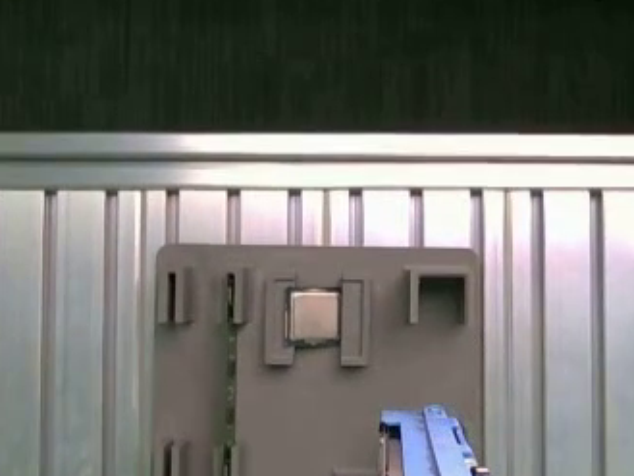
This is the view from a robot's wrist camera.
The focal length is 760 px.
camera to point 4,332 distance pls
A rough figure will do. ~51cm
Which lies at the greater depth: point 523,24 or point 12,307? point 523,24
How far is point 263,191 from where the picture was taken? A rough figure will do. ~50cm
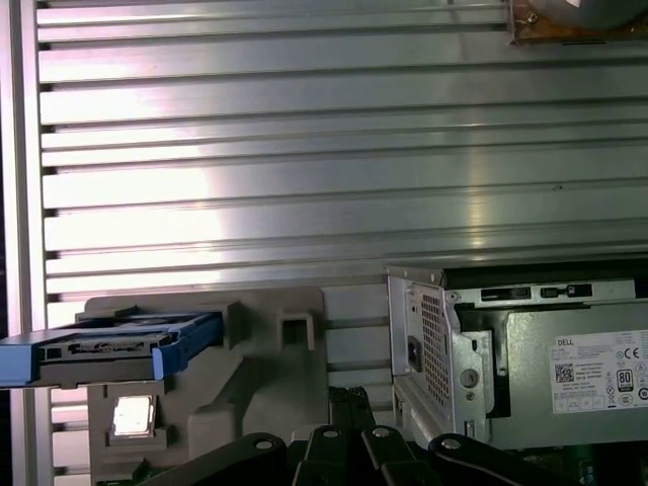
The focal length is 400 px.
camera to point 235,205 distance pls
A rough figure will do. ~38cm
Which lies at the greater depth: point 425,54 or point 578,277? point 425,54
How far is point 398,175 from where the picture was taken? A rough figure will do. ~38cm
